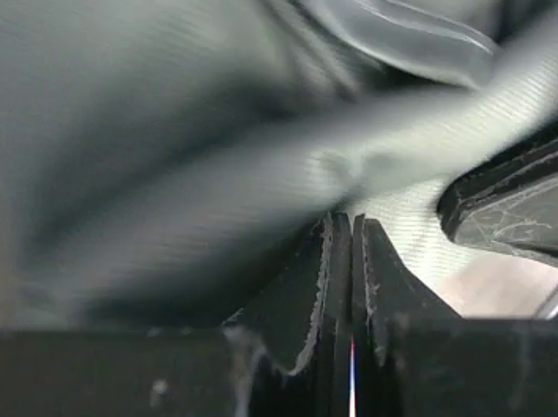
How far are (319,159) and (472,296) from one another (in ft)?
0.674

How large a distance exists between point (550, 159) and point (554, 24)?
0.044m

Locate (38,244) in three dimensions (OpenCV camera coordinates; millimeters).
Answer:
(-41, 6, 114)

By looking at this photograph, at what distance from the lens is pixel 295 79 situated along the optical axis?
137mm

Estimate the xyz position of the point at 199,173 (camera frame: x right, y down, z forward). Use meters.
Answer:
(-0.015, -0.007, 0.124)

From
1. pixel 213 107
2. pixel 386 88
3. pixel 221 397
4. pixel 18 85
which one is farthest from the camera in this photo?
pixel 386 88

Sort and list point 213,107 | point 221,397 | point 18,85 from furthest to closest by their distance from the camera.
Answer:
point 213,107 → point 18,85 → point 221,397

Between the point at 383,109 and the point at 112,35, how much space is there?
0.066 metres

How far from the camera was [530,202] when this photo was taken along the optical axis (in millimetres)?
168

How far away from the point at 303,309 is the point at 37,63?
5.6 centimetres

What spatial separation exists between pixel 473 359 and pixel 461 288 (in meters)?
0.273

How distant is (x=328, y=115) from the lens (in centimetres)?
13.9

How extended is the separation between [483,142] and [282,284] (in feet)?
0.289

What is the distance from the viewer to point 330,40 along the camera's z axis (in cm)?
13.6

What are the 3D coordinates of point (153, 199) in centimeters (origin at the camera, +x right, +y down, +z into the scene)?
(-2.3, -0.2, 12.0)

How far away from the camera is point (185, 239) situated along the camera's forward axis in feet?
0.405

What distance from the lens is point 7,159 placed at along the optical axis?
103 mm

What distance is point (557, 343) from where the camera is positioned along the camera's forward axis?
33mm

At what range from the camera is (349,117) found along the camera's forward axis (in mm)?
140

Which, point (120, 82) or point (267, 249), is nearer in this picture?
point (120, 82)

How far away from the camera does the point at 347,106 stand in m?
0.143

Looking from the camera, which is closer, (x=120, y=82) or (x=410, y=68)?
(x=120, y=82)
